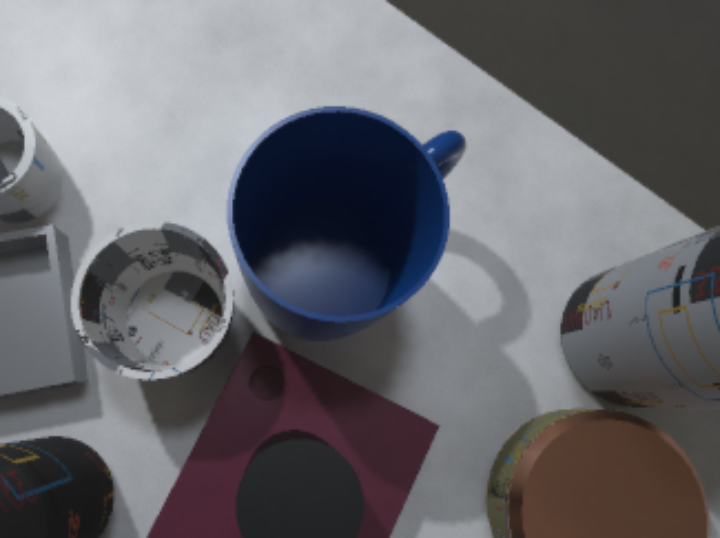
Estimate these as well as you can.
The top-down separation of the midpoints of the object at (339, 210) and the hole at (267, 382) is 0.060 m.
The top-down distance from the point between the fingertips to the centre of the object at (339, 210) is 0.107 m.
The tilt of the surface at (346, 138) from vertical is 1°.
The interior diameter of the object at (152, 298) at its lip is 0.055 m.
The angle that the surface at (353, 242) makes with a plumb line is 90°.
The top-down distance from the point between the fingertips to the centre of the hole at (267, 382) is 0.053 m.
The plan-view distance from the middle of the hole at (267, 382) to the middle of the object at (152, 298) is 0.053 m.
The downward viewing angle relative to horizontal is 76°.
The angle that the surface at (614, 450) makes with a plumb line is 90°.
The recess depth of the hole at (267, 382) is 0.008 m.
